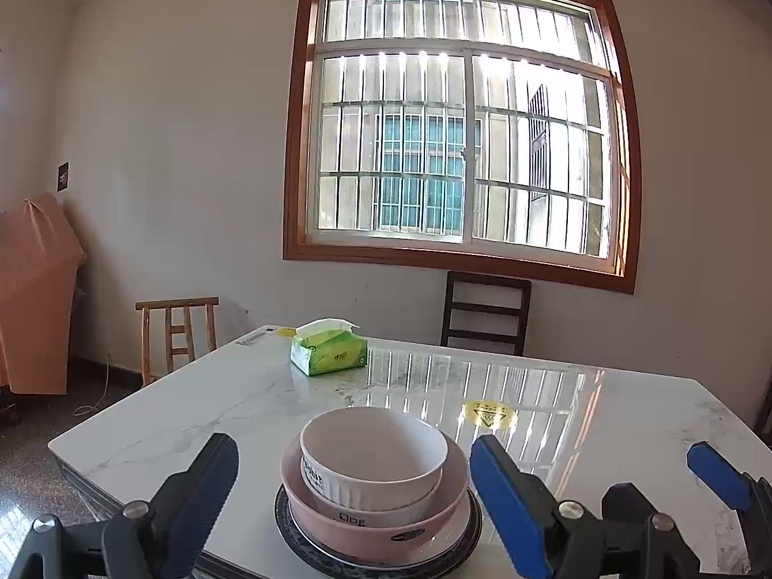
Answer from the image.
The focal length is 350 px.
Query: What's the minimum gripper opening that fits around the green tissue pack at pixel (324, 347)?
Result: 15.1 cm
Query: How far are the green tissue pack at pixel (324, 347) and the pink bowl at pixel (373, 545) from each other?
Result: 49.3 cm
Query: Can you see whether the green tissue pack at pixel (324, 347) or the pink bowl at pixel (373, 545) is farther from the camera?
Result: The green tissue pack
